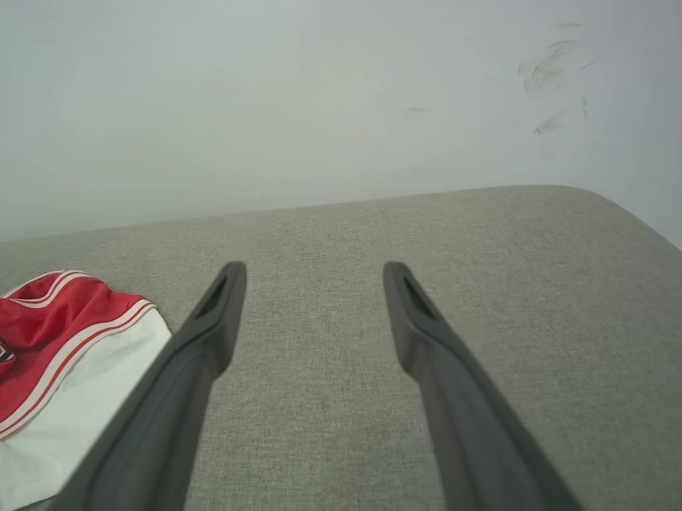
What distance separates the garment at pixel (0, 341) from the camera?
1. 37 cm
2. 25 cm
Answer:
2
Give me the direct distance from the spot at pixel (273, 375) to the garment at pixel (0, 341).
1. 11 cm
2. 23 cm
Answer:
2
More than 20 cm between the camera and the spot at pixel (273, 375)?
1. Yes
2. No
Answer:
1
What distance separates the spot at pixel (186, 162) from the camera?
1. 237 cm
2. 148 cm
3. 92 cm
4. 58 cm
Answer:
4
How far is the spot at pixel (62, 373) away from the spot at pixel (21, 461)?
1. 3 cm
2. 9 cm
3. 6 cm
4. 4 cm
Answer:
3
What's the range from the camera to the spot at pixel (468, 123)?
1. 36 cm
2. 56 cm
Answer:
2
